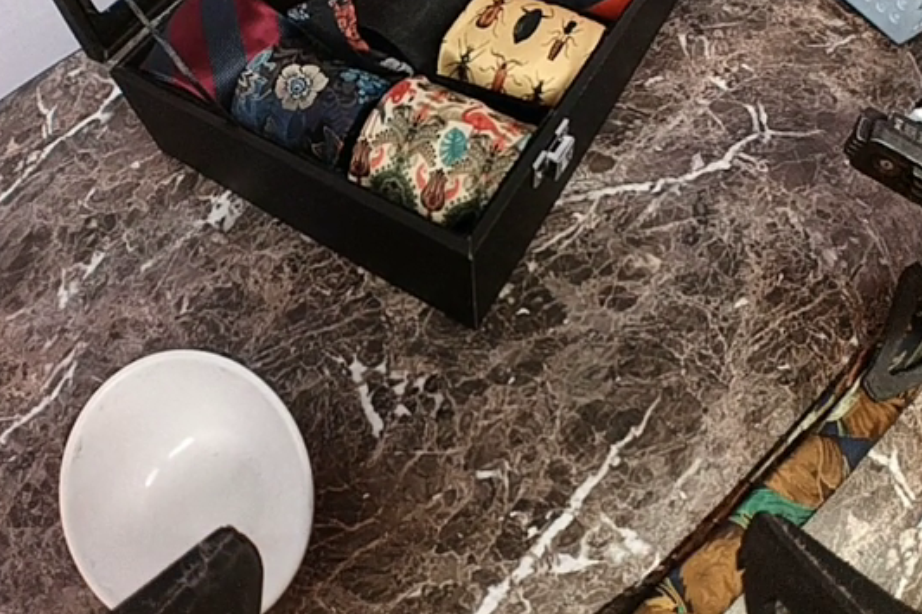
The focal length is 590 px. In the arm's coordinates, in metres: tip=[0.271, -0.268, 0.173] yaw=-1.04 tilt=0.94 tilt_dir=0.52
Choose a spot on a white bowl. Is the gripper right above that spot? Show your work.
White bowl: pixel (185, 447)
Spot straight below the gripper: (493, 562)
Offset right in the picture ≈ -0.139 m
Offset up in the picture ≈ 0.041 m
Picture right, in the arm's axes = (cos(yaw), sin(yaw)) = (cos(-1.04), sin(-1.04)) = (0.506, -0.862)
Picture up, in the arm's axes = (-sin(yaw), cos(yaw)) = (0.862, 0.506)
Move = offset right · picture right + offset up · picture up = -0.139 · (0.506, -0.862) + 0.041 · (0.862, 0.506) = (-0.035, 0.141) m
Goal = tip + move = (0.271, -0.268) + (-0.035, 0.141) = (0.236, -0.127) m
Distance to move = √((-0.035)² + 0.141²) = 0.145 m
Lined up (within 0.02 m)? 0.145 ≥ 0.02, so no
